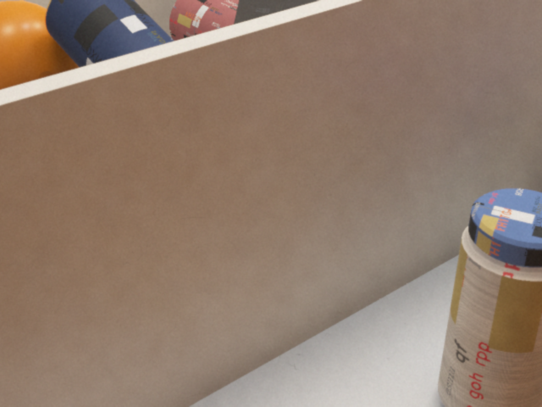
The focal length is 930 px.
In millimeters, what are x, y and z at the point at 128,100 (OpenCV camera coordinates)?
(-64, -46, 416)

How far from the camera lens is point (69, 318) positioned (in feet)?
1.47

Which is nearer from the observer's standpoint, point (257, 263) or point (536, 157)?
point (257, 263)

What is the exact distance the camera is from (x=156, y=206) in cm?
45.5

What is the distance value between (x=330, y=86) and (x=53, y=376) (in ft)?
0.68

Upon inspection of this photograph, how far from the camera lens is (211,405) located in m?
0.54

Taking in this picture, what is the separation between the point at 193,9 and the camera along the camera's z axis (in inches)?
32.97

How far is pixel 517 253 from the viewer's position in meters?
0.46

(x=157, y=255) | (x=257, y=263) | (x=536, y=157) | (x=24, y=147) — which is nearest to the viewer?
(x=24, y=147)

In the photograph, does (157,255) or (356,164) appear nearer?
(157,255)

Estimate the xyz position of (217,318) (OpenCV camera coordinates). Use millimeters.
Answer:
(-30, 65, 524)

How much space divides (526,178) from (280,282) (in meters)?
0.25

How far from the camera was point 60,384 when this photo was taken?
464 mm

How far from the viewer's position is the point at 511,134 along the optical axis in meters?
0.66

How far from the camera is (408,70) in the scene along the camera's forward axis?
1.787 feet

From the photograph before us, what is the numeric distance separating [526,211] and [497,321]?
0.195 feet

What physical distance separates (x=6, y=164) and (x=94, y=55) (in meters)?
0.17

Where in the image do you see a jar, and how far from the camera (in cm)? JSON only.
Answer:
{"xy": [509, 300], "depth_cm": 47.5}
